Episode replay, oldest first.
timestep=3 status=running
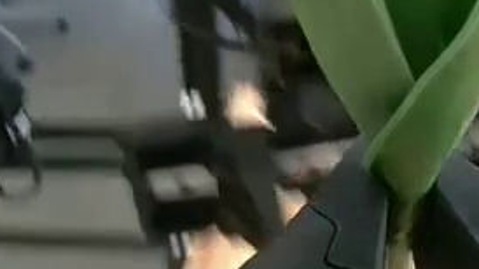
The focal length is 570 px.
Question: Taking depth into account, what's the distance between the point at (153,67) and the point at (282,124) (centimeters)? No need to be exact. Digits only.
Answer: 235

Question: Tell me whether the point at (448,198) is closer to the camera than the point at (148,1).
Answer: Yep.

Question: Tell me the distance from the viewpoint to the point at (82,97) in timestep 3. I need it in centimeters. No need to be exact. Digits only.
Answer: 242

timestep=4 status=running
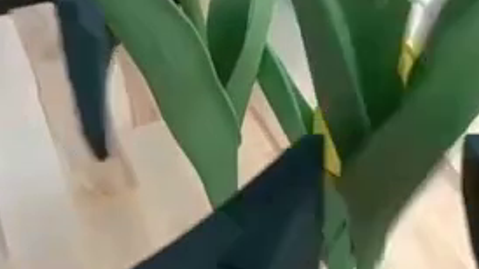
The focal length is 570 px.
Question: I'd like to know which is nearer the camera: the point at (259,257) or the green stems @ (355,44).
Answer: point at (259,257)

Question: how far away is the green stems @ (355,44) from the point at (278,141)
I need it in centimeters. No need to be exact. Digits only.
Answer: 34

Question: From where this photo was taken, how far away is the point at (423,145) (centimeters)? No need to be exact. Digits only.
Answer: 11

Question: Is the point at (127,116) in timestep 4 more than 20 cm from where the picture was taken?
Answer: Yep.

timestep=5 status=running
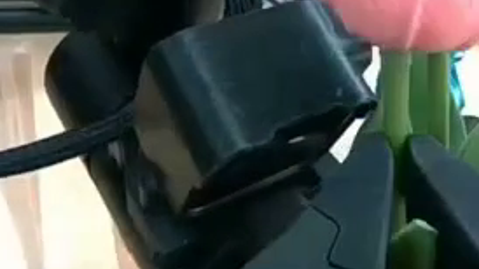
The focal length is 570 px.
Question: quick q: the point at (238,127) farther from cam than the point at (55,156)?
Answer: Nope.

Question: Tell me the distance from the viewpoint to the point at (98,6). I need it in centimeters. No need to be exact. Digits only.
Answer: 18

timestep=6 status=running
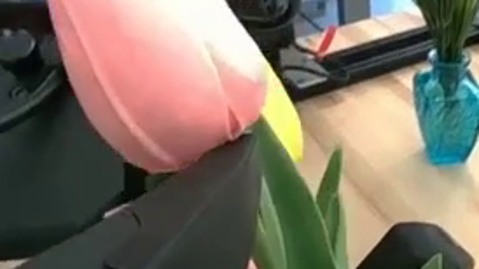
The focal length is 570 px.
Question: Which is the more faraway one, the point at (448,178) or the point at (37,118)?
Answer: point at (448,178)

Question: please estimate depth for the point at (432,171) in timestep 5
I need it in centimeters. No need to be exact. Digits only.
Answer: 8

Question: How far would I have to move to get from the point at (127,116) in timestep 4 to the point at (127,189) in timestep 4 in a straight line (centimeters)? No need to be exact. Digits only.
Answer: 6

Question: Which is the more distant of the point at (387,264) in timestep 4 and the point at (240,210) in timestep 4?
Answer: point at (387,264) in timestep 4

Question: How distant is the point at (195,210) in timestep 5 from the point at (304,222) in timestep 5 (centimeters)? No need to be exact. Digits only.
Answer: 9

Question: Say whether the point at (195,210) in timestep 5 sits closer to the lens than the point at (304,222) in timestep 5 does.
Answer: Nope.

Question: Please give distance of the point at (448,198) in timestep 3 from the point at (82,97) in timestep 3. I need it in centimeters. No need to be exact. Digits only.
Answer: 243

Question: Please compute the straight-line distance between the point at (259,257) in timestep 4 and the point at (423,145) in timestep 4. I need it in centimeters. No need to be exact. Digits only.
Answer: 6

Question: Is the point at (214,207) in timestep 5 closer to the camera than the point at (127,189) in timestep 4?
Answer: Yep.

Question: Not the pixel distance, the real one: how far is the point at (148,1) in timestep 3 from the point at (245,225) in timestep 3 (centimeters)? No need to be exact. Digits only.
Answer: 306

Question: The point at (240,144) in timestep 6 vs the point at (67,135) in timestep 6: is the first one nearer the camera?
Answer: Yep.

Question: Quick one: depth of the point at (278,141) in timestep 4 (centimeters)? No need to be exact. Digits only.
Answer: 45

